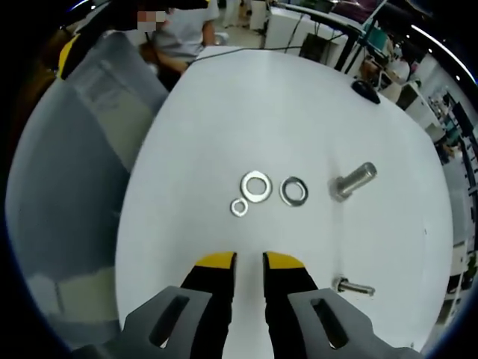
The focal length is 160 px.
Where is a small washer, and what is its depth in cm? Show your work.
Location: (293, 179)
Endpoints: (293, 176), (293, 206)
Span in the image = 206 - 176 = 30 px
True span ≈ 3.5 cm
Depth = focal length * true span / span in the image = 160 * 3.5 / 30 = 18.7 cm
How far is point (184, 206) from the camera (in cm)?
16.1
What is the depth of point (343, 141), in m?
0.215
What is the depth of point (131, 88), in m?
0.165
